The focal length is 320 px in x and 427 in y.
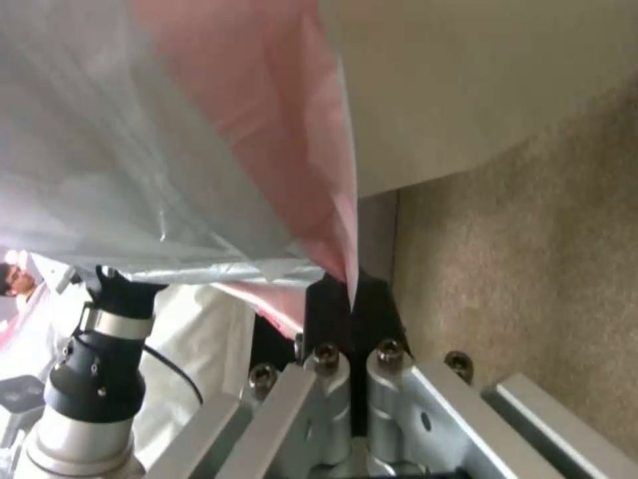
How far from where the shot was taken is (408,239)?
69.4cm

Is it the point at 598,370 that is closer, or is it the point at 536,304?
the point at 598,370

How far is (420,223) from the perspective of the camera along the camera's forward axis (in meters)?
0.671

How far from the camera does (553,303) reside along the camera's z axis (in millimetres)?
421

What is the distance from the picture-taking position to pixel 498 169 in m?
0.524

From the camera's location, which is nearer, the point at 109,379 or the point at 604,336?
the point at 109,379

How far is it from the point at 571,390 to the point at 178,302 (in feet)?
1.712

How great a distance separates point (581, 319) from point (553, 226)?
9.8 cm

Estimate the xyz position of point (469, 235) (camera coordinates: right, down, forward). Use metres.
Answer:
(0.262, -0.006, 0.556)

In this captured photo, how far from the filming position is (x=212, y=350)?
0.475m

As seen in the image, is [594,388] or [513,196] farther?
[513,196]

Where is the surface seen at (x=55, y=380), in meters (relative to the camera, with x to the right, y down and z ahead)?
(-0.182, 0.073, 0.219)

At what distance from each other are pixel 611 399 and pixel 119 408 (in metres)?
0.491

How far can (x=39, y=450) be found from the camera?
21.5 centimetres

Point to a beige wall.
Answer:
(478,87)

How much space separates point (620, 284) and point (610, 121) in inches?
6.00

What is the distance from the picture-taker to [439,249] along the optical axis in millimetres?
614

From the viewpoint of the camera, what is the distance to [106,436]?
227mm
